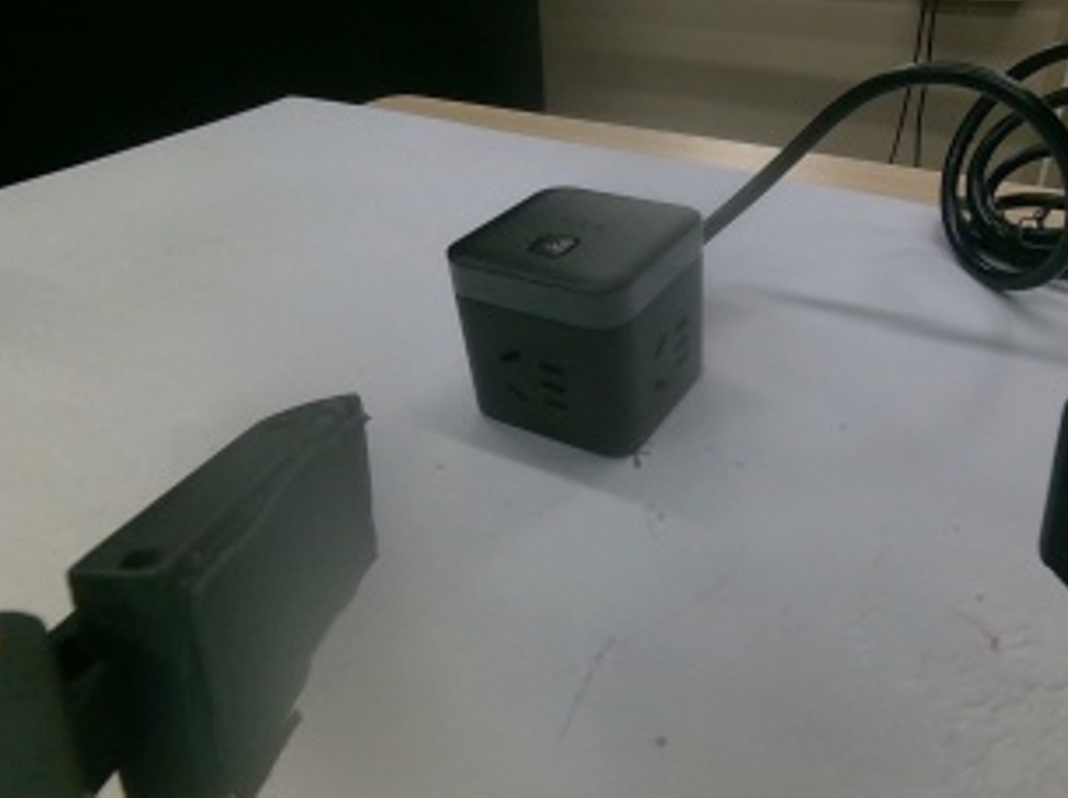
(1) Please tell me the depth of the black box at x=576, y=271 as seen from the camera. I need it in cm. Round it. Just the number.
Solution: 20
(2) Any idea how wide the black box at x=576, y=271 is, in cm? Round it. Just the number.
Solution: 7
